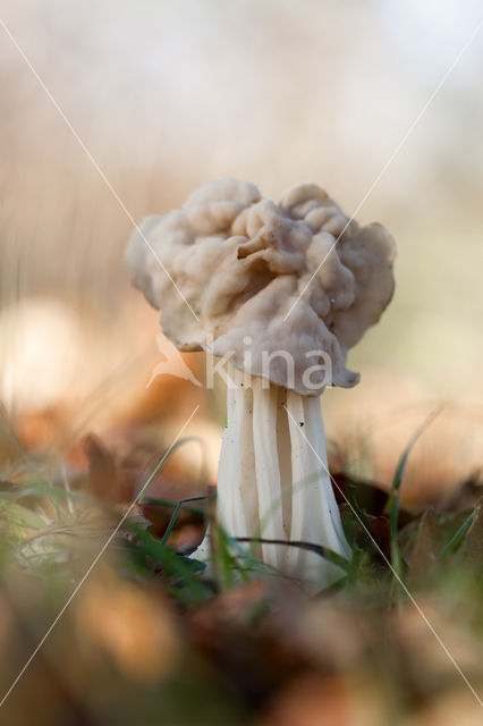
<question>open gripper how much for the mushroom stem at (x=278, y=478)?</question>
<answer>2.5 cm</answer>
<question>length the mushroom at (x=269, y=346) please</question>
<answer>9.2 cm</answer>
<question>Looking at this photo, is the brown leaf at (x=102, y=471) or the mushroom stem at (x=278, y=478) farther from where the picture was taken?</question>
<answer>the brown leaf</answer>
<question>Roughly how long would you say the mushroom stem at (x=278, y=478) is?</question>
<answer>5.1 cm</answer>
